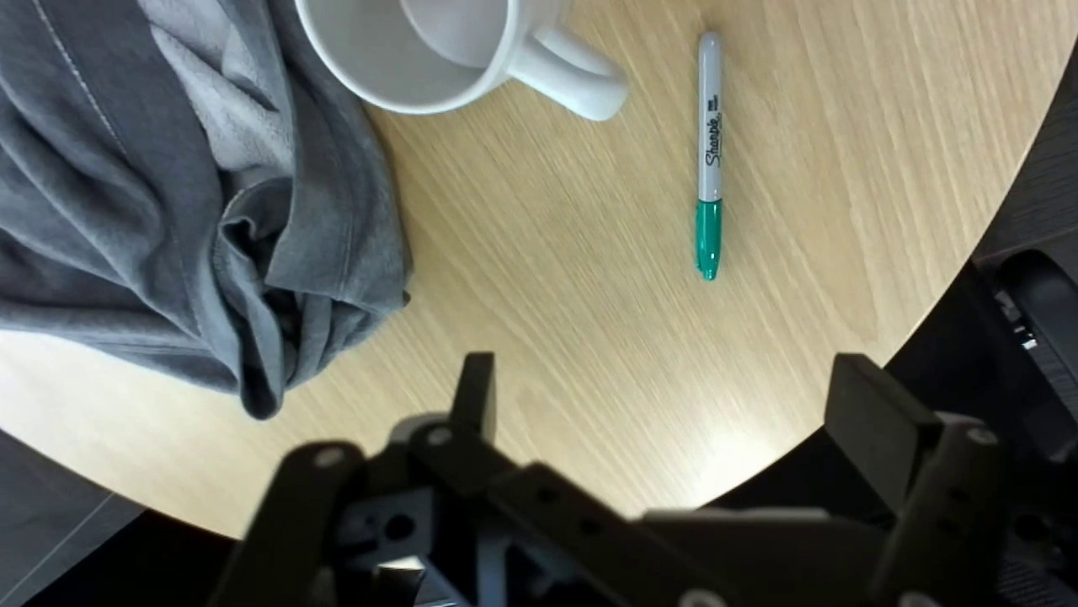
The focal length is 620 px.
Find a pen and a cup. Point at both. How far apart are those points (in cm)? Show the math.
Pen: at (709, 156), depth: about 32.7 cm
Cup: at (421, 63), depth: about 30.0 cm
Gap across the image: about 15.2 cm
Depth gap = 32.7 - 30.0 = 2.7 cm
Straight-line distance = sqrt(gap across the image^2 + depth gap^2) = sqrt(15.2^2 + 2.7^2) = 15.4 cm
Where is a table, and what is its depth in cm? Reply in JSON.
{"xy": [572, 244], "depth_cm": 37.6}
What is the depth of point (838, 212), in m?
0.34
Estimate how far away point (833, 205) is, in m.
0.34
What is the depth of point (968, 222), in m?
0.33
